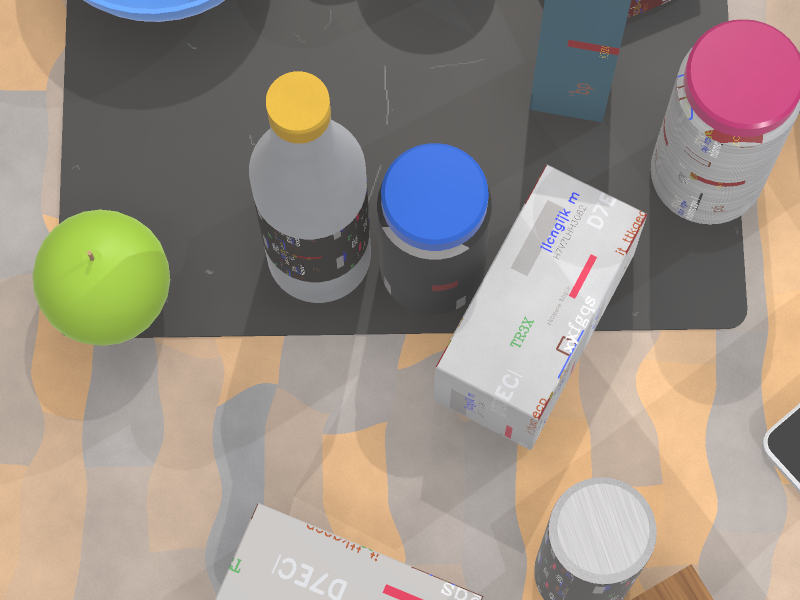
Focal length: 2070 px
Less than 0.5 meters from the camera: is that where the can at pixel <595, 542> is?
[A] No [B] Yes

[A]

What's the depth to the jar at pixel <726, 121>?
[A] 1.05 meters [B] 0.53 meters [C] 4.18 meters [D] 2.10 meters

[A]

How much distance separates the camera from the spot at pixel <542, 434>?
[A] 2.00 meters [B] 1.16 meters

[B]

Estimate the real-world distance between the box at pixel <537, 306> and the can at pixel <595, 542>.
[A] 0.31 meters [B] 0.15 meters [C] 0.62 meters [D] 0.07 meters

[B]

